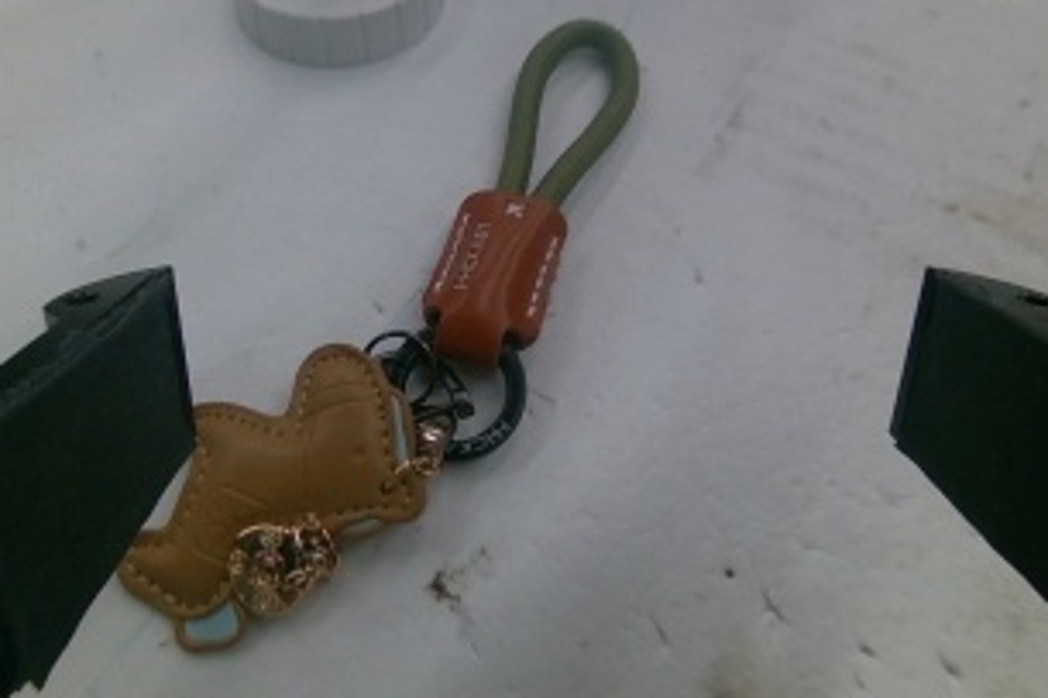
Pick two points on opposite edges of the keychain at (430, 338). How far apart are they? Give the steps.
Physical size ≈ 12.4 cm
Edges: (169, 617), (579, 181)
Size in pixels = sqrt((579 - 169)^2 + (617 - 181)^2) = 598 px
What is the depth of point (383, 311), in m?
0.16
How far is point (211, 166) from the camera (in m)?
0.18
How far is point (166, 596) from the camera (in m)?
0.13
